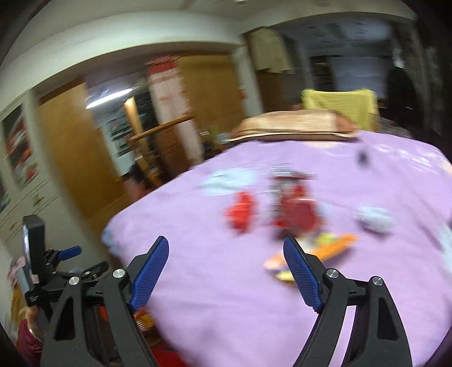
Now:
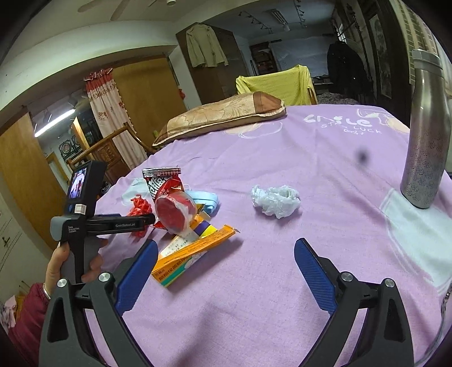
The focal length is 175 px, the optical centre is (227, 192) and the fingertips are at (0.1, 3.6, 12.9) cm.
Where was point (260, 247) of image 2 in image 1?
[366, 255]
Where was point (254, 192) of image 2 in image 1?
[361, 209]
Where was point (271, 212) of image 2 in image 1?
[373, 227]
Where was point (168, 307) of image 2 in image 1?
[289, 304]
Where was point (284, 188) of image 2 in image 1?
[383, 210]
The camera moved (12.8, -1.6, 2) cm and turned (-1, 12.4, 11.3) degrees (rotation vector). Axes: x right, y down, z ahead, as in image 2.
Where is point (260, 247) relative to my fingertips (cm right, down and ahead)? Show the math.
Same point in image 1: (366, 255)
Lens distortion: too large to triangulate
Depth: about 19.2 cm
Right of the camera: about 3.8 cm
Down from the camera: about 6.4 cm
Offset = (right, down, depth) - fingertips = (3.8, 6.4, 19.2) - (0.1, 3.6, 12.9) = (3.7, 2.8, 6.3) cm
Would the fingertips close on that exact spot? no
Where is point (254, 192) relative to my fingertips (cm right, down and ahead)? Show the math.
Same point in image 1: (361, 209)
Lens distortion: too large to triangulate
Depth: about 23.0 cm
Right of the camera = (x - centre x) * depth / focal length = (254 - 227) * 23.0 / 175 = 3.5 cm
Down from the camera = (y - centre y) * depth / focal length = (192 - 192) * 23.0 / 175 = 0.0 cm
Offset = (right, down, depth) - fingertips = (3.5, 0.0, 23.0) - (0.1, 3.6, 12.9) = (3.4, -3.6, 10.1) cm
Would the fingertips close on that exact spot? no
